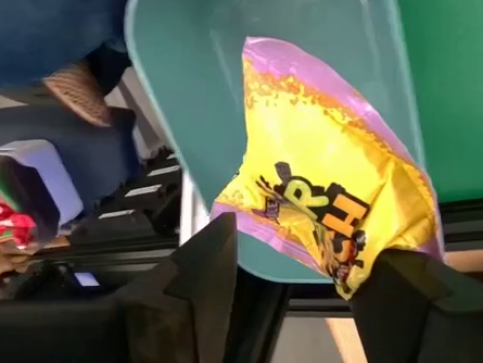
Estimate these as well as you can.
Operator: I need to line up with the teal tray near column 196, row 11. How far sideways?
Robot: 1.6 in left
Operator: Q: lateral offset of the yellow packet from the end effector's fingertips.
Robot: 0.3 in right
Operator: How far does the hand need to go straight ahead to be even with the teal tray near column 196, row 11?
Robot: 4.1 in
